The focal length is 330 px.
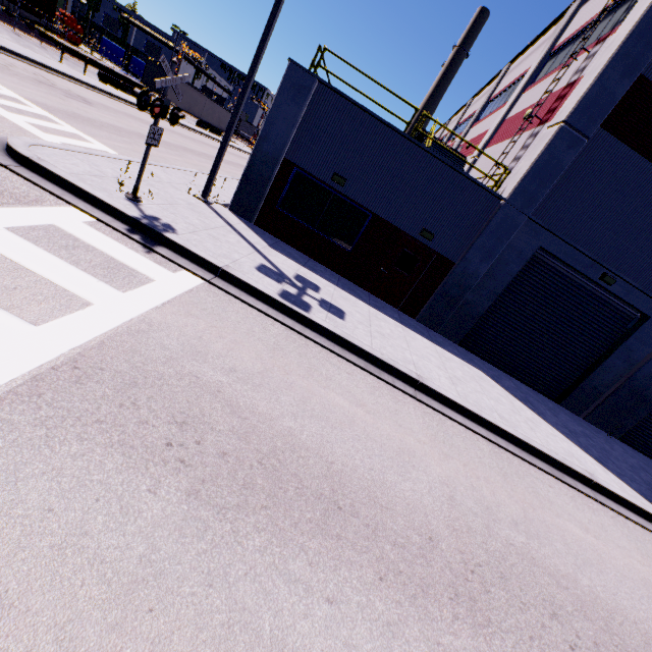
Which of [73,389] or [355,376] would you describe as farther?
[355,376]

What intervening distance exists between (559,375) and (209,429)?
565 inches

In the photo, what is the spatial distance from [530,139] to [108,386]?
49.2 feet

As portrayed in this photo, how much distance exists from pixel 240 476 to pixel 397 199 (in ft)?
33.7

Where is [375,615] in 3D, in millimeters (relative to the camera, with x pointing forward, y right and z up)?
(2875, 436, -2556)

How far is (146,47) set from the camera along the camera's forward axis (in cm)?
7269

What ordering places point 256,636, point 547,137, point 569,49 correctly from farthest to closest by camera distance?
point 569,49 → point 547,137 → point 256,636

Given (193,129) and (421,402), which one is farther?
(193,129)

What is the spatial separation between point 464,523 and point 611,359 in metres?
11.9

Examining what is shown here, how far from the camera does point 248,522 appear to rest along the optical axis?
2.98 meters

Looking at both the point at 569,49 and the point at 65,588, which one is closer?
the point at 65,588

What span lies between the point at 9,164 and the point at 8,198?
1.54m

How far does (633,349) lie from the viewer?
12125mm

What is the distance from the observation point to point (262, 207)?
459 inches

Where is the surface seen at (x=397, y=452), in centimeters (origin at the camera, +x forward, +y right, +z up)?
(510, 112, -198)

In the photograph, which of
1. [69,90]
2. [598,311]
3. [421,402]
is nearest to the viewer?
[421,402]

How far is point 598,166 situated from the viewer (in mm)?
10195

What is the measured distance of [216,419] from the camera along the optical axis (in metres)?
3.79

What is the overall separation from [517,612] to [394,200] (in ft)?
34.8

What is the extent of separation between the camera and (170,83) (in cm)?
649

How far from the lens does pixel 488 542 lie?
445 cm

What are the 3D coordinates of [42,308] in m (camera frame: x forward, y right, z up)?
(3.83, -3.33, 0.21)

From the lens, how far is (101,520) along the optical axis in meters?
2.43
